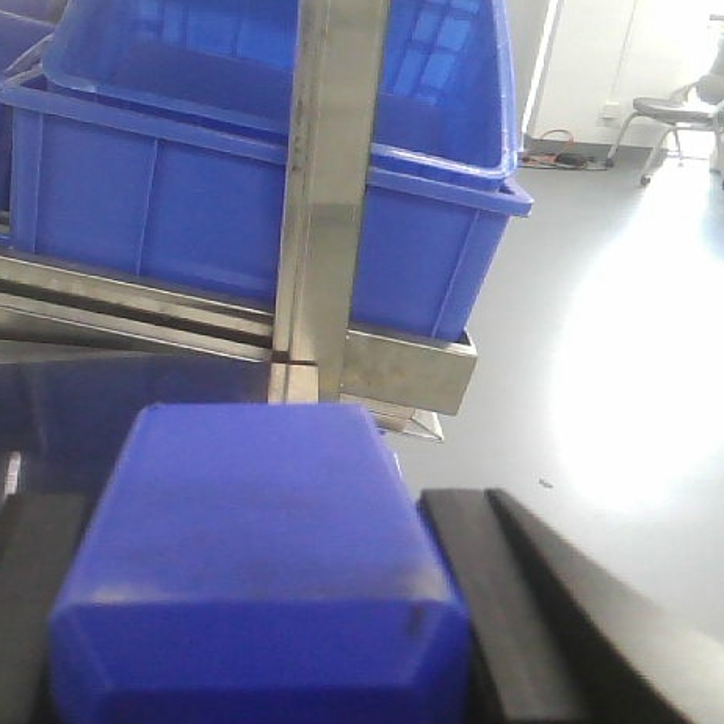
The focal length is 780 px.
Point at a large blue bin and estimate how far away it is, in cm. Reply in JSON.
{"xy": [260, 586], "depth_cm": 7.8}
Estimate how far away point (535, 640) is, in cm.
8.2
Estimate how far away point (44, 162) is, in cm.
71.2
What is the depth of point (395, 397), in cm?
76.9
